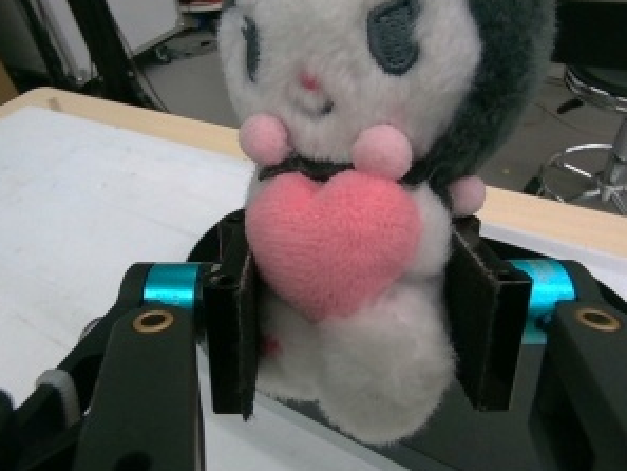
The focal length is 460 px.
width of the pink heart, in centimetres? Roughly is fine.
3cm
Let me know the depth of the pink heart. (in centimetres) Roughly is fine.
8cm
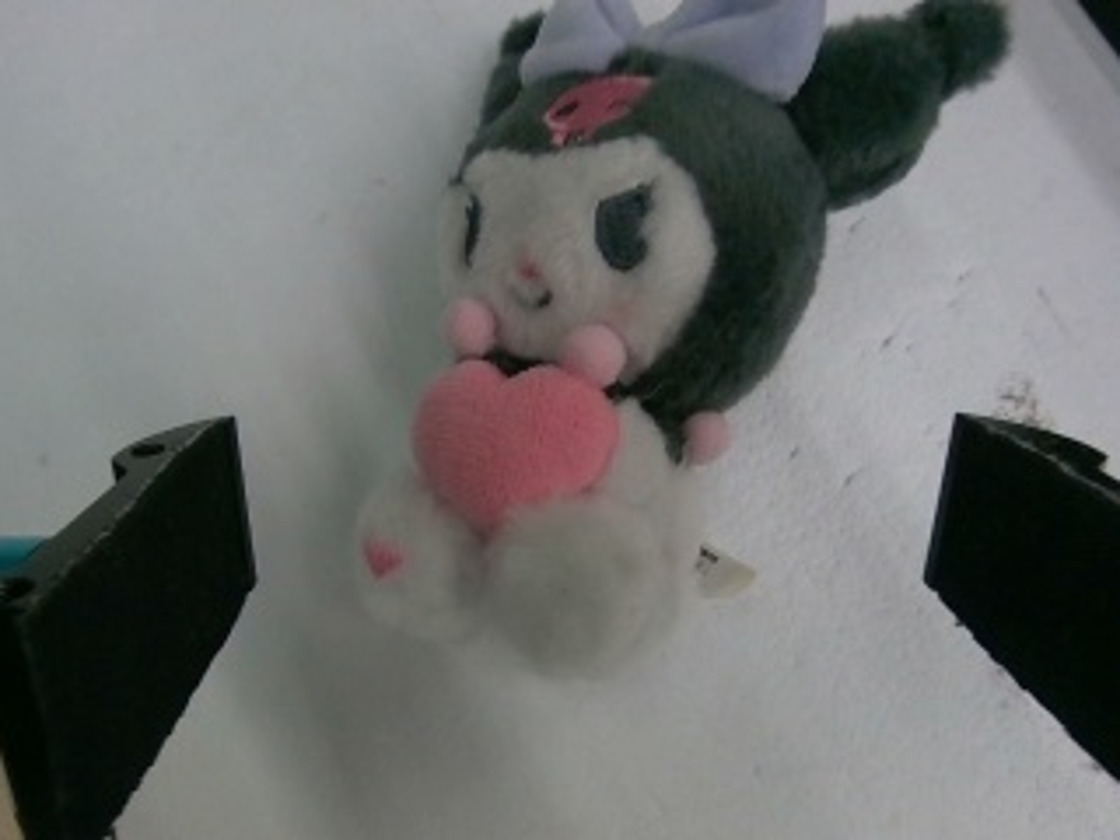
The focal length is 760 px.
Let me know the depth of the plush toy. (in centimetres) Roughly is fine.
11cm
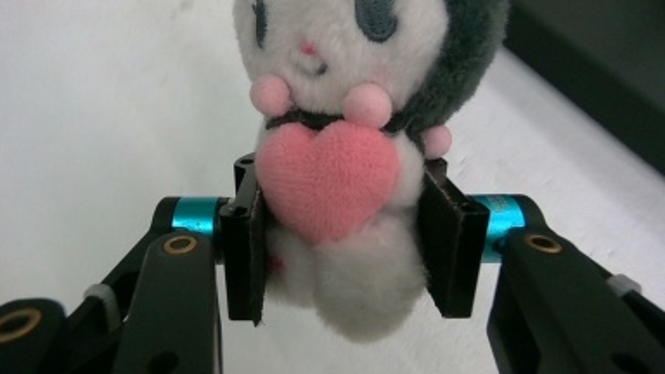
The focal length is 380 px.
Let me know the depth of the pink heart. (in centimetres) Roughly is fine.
8cm
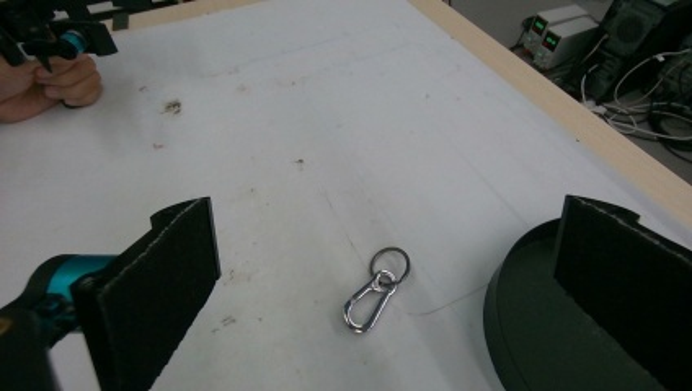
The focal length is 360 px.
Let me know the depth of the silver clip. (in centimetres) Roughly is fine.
24cm
